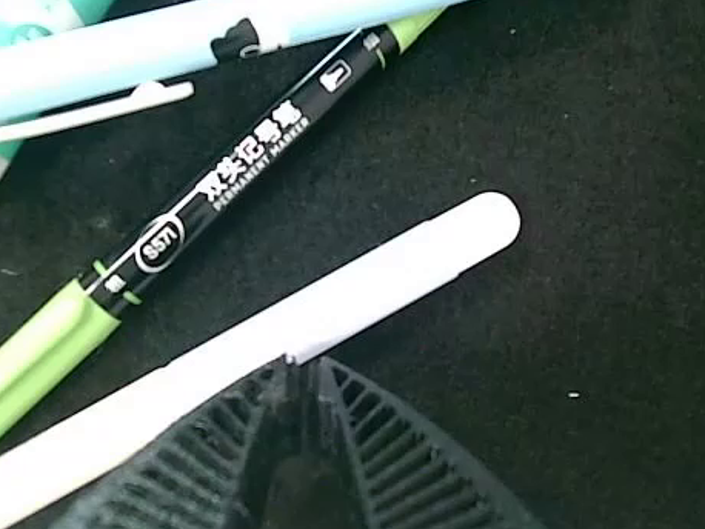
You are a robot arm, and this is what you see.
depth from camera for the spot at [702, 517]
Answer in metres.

0.144

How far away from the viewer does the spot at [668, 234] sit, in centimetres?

15.4

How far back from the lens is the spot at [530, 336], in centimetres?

15.0

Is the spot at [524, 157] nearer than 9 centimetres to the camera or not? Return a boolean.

False

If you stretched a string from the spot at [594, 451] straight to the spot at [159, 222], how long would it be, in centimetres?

10.1

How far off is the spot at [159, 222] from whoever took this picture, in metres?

0.142

